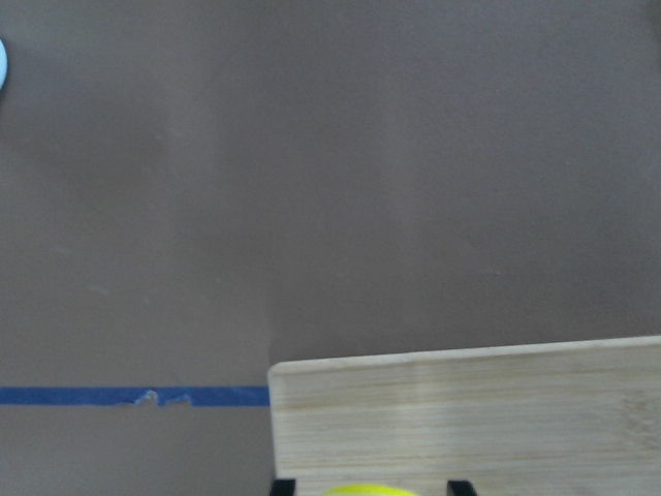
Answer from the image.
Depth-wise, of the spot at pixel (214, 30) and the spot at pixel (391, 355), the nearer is the spot at pixel (391, 355).
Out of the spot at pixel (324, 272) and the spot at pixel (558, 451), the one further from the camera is the spot at pixel (324, 272).
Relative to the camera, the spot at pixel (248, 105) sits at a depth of 0.263 m.
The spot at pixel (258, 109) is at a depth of 0.262 m.
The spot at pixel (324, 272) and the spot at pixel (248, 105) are 0.102 m apart.
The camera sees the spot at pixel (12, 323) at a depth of 0.281 m.
